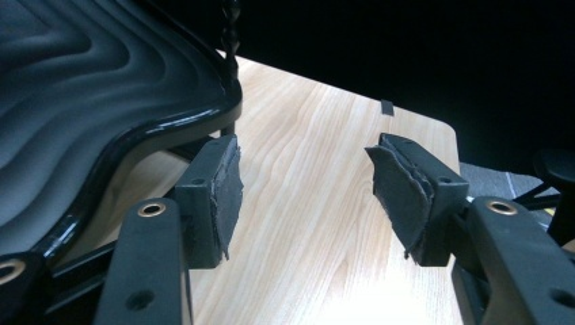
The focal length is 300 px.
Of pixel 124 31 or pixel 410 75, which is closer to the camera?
pixel 124 31

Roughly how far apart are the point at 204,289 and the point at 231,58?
0.20 meters

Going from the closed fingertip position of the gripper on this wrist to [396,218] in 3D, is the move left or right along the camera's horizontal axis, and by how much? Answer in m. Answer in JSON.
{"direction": "right", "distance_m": 0.032}

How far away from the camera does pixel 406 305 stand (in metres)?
0.26

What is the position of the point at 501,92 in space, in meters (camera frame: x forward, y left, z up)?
(0.926, -0.677, 0.223)

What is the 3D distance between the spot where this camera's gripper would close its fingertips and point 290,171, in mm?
251

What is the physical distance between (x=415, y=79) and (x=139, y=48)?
968mm

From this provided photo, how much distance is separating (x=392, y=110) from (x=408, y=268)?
306mm

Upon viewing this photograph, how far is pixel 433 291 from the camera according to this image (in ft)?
0.89

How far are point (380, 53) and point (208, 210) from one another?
1.07m

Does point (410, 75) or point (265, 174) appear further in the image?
point (410, 75)

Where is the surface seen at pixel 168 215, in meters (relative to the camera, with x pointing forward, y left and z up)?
(0.072, 0.029, -0.013)

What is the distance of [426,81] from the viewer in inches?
39.41

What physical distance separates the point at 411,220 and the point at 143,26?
28.5 centimetres

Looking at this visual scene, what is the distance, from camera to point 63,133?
0.19 metres

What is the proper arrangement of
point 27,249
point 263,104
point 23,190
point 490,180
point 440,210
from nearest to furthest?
point 440,210, point 27,249, point 23,190, point 263,104, point 490,180

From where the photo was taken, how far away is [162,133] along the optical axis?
0.21 metres

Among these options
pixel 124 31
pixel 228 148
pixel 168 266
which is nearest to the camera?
pixel 168 266

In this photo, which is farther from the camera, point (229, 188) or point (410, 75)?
point (410, 75)

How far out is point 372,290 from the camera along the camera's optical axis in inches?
10.38

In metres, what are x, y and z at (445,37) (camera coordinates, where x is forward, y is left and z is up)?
(0.902, -0.487, 0.388)

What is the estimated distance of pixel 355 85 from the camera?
3.695 ft

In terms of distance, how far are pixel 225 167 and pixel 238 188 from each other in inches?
0.66

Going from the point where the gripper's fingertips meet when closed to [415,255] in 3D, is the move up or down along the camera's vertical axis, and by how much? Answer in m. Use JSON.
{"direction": "down", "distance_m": 0.032}

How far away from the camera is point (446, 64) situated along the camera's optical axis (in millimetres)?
942

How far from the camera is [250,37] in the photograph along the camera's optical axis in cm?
121.4

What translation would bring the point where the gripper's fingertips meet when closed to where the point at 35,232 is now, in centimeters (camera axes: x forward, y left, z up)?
(3.6, 12.9, -3.9)
